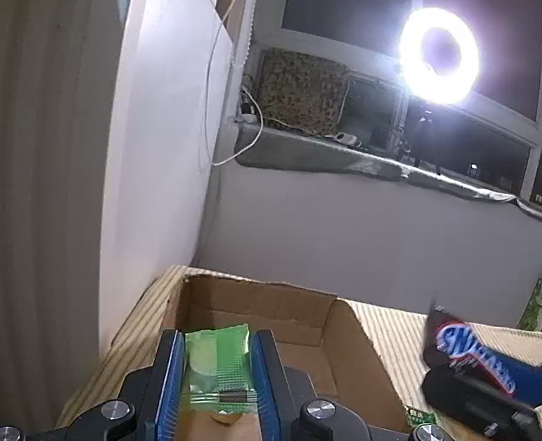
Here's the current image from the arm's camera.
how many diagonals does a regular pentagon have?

a regular pentagon has five diagonals.

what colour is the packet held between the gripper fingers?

light green

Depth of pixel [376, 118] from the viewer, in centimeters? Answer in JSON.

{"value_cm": 153.5}

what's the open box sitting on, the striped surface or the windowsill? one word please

surface

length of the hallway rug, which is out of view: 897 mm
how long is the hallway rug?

the hallway rug is 897 mm long.

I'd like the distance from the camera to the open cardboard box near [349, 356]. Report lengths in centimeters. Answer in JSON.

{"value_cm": 31.4}

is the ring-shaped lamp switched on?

yes, the ring lamp is glowing brightly.

